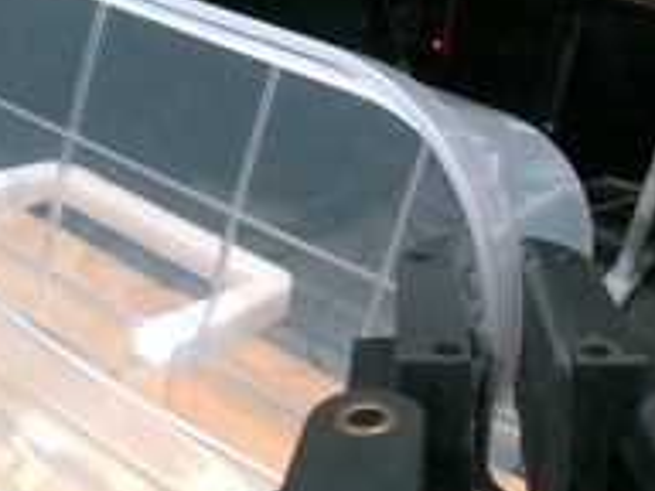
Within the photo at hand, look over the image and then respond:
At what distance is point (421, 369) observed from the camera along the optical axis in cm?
7.9

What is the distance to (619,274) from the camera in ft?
5.159

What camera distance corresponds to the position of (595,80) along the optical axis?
1.789m

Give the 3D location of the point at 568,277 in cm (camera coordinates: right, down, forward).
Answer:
(3.3, 0.4, 9.7)

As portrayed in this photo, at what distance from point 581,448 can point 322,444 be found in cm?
2.9

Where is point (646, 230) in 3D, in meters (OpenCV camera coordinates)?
(0.677, -0.033, 1.495)

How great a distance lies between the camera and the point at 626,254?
1.544 meters

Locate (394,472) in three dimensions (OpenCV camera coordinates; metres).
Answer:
(0.006, 0.020, 0.063)

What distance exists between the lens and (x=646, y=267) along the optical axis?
1.625 meters

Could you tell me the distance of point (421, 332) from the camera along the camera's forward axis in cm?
8.5

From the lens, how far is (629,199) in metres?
1.780

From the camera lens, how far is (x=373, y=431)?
6.9cm

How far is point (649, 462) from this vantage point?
2.58 inches

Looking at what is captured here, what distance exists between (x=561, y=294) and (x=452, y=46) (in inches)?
76.12

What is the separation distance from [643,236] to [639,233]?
0.45 inches
